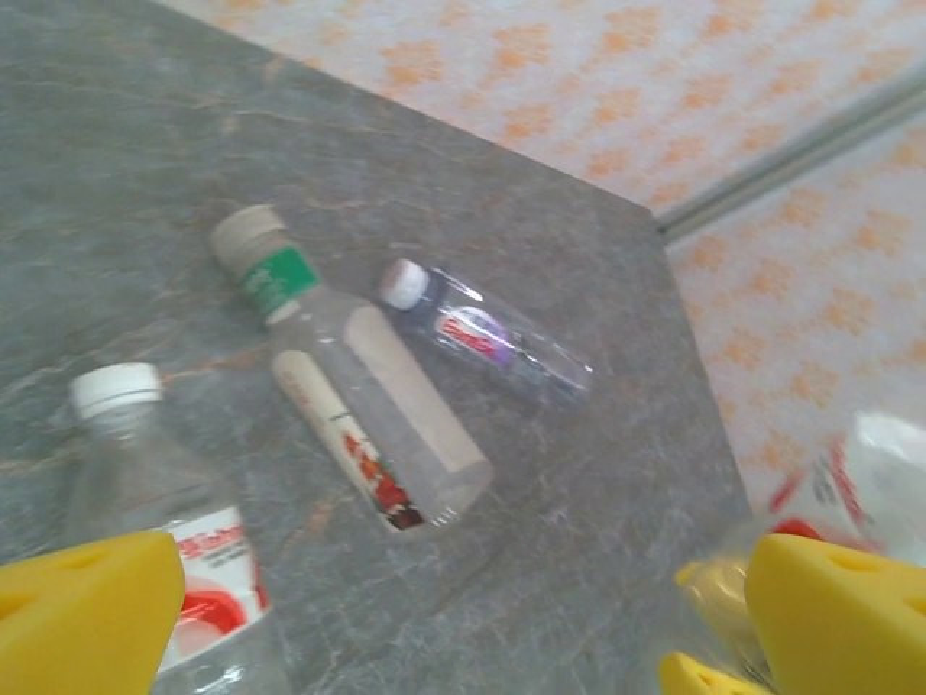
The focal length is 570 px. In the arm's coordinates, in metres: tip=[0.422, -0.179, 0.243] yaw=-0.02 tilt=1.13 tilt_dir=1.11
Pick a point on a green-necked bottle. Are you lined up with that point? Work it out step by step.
Green-necked bottle: at (363, 407)
Going straight down, the gripper lands at: (115, 622)
Offset right in the picture ≈ 0.078 m
Offset up in the picture ≈ 0.104 m
Picture right, in the arm's axes = (cos(yaw), sin(yaw)) = (cos(-0.02), sin(-0.02)) = (1.000, -0.020)
Picture up, in the arm's axes = (-sin(yaw), cos(yaw)) = (0.020, 1.000)
Move = offset right · picture right + offset up · picture up = 0.078 · (1.000, -0.020) + 0.104 · (0.020, 1.000) = (0.080, 0.102) m
New position = tip + move = (0.422, -0.179) + (0.080, 0.102) = (0.502, -0.077) m
Distance to move = √(0.080² + 0.102²) = 0.130 m
Lined up (within 0.02 m)? 0.130 ≥ 0.02, so no
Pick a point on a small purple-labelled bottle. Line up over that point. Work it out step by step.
Small purple-labelled bottle: at (495, 338)
Going straight down, the gripper lands at: (115, 622)
Offset right in the picture ≈ 0.180 m
Offset up in the picture ≈ 0.185 m
Picture right, in the arm's axes = (cos(yaw), sin(yaw)) = (cos(-0.02), sin(-0.02)) = (1.000, -0.020)
Picture up, in the arm's axes = (-sin(yaw), cos(yaw)) = (0.020, 1.000)
Move = offset right · picture right + offset up · picture up = 0.180 · (1.000, -0.020) + 0.185 · (0.020, 1.000) = (0.184, 0.181) m
New position = tip + move = (0.422, -0.179) + (0.184, 0.181) = (0.606, 0.002) m
Distance to move = √(0.184² + 0.181²) = 0.258 m
Lined up to begin with (within 0.02 m)? 0.258 ≥ 0.02, so no
